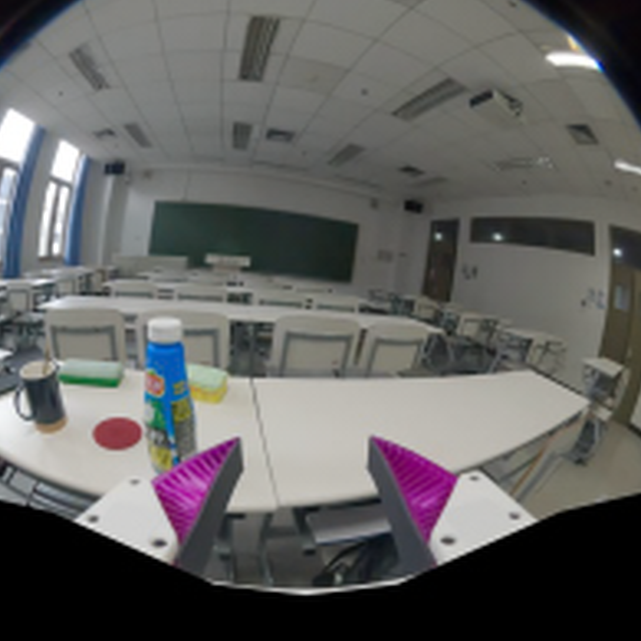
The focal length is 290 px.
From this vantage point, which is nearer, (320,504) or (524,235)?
(320,504)

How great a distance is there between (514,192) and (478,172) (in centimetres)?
93.6

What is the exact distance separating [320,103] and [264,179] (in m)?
3.54

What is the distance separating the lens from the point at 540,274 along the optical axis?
377.7 centimetres

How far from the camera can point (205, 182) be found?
18.654 feet

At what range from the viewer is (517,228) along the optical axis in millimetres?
4233

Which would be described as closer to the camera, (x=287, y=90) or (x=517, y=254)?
(x=287, y=90)

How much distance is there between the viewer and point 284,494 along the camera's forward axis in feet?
1.02

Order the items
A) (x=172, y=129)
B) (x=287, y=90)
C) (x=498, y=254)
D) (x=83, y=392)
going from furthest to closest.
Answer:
(x=498, y=254), (x=172, y=129), (x=287, y=90), (x=83, y=392)

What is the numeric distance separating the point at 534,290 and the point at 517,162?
2.20 metres

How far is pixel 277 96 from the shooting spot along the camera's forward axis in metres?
2.74

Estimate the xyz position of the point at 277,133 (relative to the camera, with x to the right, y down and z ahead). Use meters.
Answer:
(-0.651, -3.078, 3.937)

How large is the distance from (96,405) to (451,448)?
26.06 inches

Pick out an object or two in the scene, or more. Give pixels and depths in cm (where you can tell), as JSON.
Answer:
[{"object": "small red round disc", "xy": [113, 432], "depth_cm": 34.0}, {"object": "dark can-like container", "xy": [41, 389]}, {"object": "green chalkboard", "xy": [251, 238]}, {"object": "sponge", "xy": [212, 382], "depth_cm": 50.7}]

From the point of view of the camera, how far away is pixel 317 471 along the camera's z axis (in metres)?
0.37

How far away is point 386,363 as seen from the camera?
5.324 ft

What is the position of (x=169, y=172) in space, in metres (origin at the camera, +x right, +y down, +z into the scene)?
(-3.433, -3.494, 5.338)

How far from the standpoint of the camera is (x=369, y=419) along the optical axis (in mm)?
538
